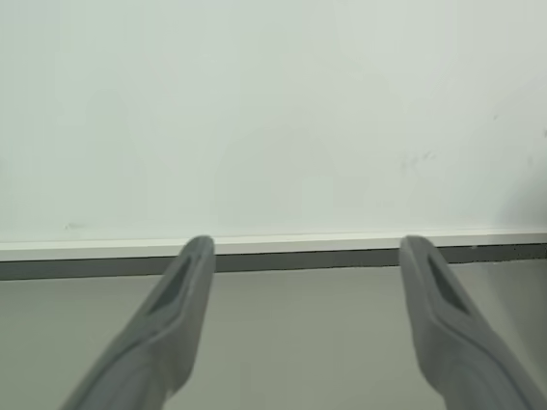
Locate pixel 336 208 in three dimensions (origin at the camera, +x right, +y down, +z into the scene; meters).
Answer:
(0.097, 0.006, 0.710)

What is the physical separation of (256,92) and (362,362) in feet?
1.29

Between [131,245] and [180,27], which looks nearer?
[180,27]

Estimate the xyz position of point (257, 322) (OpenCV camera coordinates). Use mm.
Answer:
(-23, 175, 687)

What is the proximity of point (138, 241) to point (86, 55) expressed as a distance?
273 mm

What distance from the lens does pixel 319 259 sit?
0.76 metres

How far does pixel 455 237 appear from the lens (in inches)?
29.57

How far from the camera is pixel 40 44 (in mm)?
538

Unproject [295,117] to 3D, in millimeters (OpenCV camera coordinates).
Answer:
(31, -114, 617)

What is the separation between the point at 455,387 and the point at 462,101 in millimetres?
605

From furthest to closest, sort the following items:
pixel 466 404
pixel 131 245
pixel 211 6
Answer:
pixel 131 245
pixel 211 6
pixel 466 404

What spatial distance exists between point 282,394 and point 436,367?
0.54 m

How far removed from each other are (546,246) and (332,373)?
459mm

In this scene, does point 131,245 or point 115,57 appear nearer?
point 115,57

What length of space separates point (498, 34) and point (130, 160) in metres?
0.50

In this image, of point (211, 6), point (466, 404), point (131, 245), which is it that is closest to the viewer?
point (466, 404)

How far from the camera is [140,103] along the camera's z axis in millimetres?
588

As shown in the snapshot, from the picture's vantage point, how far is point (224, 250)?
71.5 cm

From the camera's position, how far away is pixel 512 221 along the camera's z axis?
29.90 inches

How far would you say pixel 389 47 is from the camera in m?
0.57

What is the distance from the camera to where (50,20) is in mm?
526

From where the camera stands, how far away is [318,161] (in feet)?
2.16
